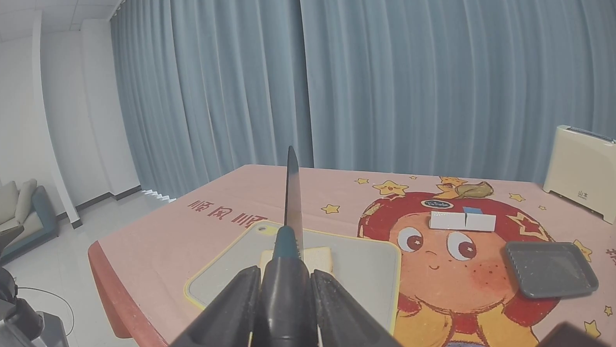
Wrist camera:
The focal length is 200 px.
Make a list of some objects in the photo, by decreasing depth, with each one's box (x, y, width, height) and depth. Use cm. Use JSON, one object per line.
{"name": "white box", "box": [430, 211, 36, 19], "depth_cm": 28.1}
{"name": "bread slice", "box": [258, 246, 75, 32], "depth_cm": 25.6}
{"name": "grey cutting board", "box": [185, 221, 216, 111], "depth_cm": 23.5}

